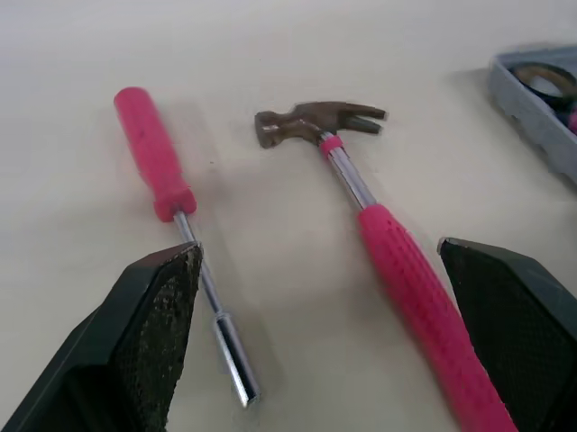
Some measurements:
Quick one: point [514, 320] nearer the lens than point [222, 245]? yes
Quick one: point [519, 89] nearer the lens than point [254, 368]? no
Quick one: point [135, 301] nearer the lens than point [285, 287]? yes
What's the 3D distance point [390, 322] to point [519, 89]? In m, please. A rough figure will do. 0.16 metres
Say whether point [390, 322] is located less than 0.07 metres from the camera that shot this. no
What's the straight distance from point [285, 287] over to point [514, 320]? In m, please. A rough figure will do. 0.08 metres
